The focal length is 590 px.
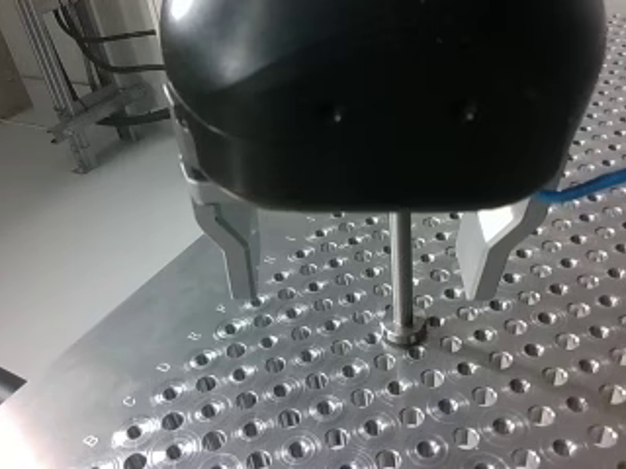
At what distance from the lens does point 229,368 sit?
0.800 ft

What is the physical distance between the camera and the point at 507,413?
211 millimetres

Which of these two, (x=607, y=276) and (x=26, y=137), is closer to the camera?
(x=607, y=276)

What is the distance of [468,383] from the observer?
22.4cm

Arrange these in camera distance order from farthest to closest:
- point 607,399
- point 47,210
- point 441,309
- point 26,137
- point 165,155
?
point 26,137 → point 165,155 → point 47,210 → point 441,309 → point 607,399

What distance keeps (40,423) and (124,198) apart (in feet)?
5.330

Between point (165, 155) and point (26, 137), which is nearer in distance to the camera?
point (165, 155)

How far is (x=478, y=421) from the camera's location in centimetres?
20.9

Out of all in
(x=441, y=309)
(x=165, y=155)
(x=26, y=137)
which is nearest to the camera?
(x=441, y=309)

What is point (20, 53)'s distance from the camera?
2.347 m

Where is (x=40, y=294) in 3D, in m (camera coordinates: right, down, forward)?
(-0.664, 0.146, 1.451)

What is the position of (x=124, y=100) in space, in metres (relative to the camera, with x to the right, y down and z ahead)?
(-0.623, -0.442, 1.986)

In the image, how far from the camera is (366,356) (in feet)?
0.790

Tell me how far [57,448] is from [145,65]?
1.879m

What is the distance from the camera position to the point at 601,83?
433 millimetres

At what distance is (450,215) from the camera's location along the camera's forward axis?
31.6 cm

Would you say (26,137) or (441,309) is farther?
(26,137)

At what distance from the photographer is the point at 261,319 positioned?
267mm

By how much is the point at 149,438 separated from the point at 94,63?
1.926m

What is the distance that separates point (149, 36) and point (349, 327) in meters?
1.843

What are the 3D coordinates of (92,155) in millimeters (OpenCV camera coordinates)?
(-729, -262, 1989)

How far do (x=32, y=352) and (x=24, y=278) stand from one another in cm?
29.1

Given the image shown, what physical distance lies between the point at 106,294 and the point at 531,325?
4.308 feet
